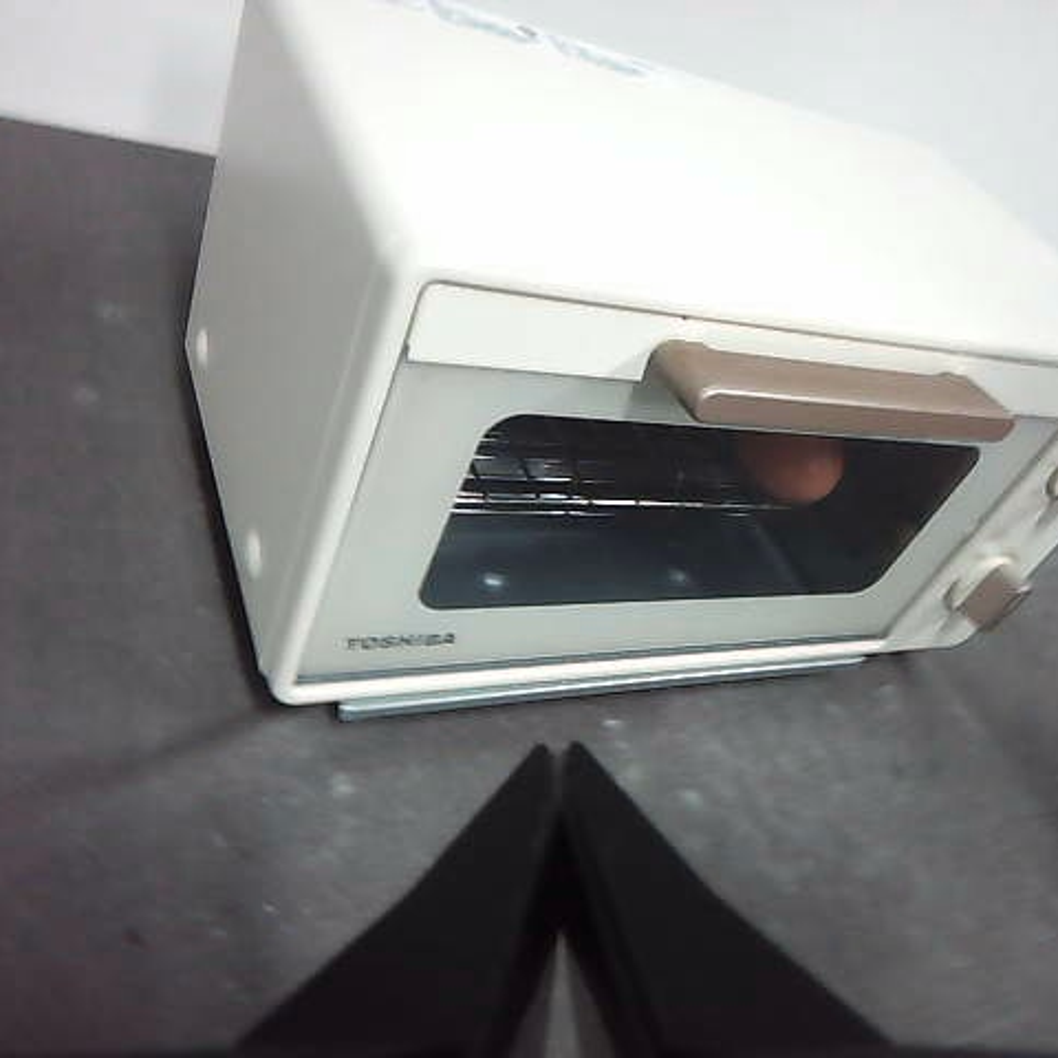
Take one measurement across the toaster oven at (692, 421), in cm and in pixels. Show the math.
Actual size: about 26.6 cm
Edges: (692, 78), (692, 679)
Apparent size = 679 - 78 = 601 px
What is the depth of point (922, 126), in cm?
78.5
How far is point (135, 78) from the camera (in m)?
0.61
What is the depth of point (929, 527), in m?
0.43
